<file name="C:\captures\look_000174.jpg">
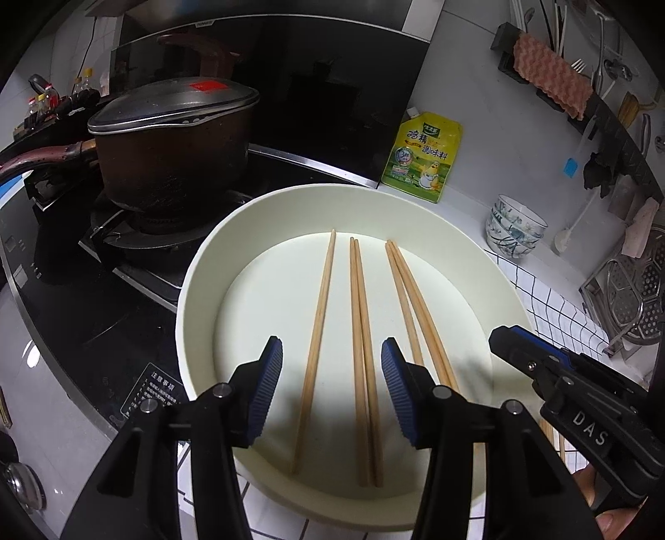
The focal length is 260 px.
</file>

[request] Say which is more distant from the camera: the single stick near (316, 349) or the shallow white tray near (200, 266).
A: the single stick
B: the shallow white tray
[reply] A
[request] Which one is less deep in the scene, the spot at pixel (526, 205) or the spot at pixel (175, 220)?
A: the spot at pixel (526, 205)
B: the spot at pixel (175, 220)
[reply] B
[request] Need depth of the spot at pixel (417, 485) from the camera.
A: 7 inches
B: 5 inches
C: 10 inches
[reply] B
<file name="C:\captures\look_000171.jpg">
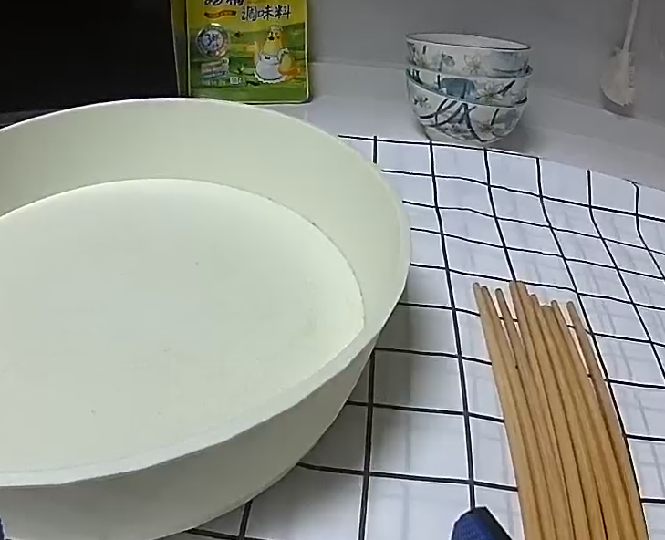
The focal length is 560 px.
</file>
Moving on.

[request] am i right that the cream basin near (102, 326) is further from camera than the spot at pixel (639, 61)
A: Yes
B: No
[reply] B
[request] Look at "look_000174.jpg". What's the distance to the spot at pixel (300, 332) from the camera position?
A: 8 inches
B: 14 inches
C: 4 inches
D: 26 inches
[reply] A
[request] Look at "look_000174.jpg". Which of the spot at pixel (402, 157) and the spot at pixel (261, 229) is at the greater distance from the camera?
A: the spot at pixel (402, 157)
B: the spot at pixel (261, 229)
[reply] A
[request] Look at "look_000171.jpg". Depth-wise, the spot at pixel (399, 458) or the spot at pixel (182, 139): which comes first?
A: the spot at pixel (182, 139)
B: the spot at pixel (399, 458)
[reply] B
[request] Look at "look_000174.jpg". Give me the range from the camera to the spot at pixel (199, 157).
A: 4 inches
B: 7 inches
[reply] B
